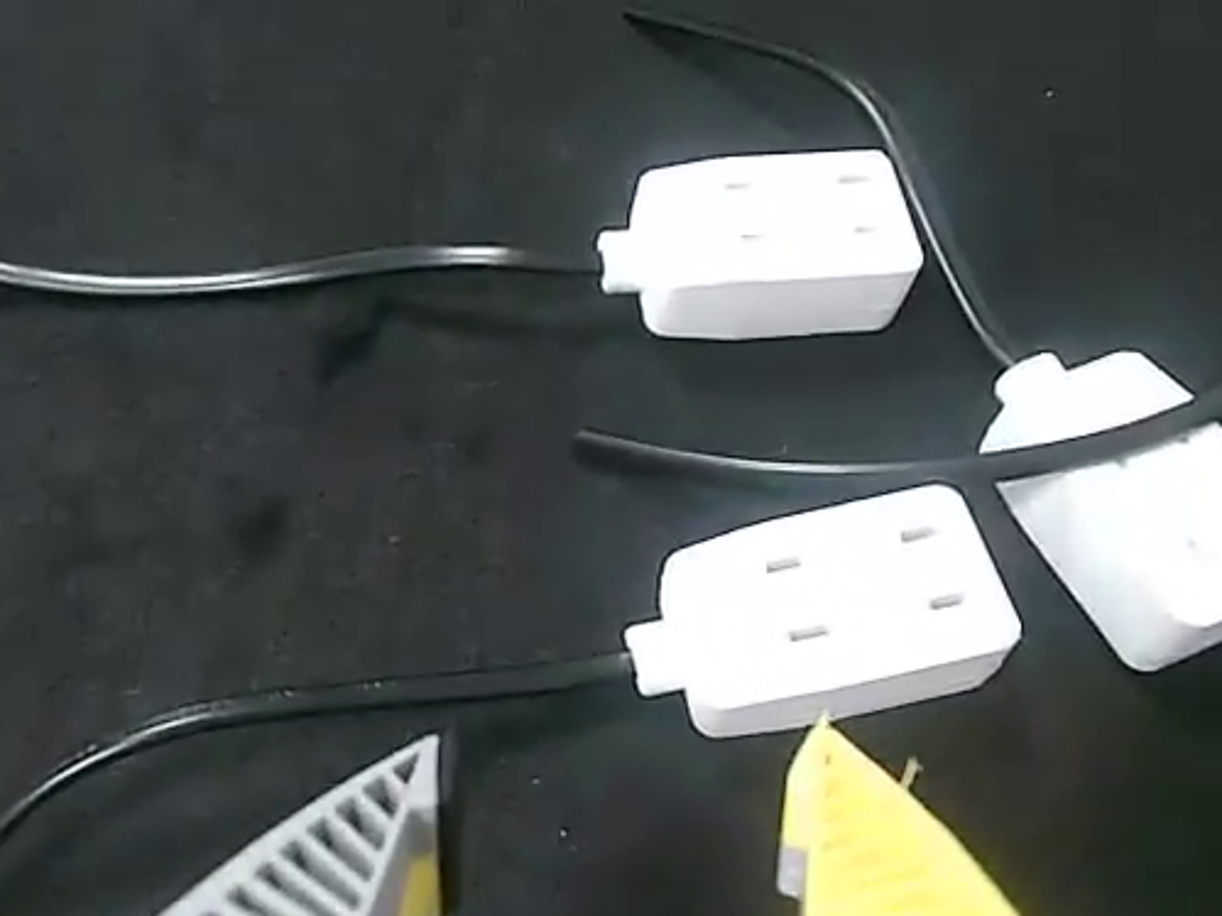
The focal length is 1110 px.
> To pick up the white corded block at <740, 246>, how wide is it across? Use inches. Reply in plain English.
Approximately 1.3 inches.
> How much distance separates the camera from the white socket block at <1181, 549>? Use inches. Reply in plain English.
Depth: 6.9 inches.
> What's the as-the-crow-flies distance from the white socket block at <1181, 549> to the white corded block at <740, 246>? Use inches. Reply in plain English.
The distance is about 3.5 inches.
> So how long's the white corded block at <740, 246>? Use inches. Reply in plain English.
Roughly 2.2 inches at its longest.
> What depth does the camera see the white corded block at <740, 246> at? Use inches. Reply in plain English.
About 8.0 inches.
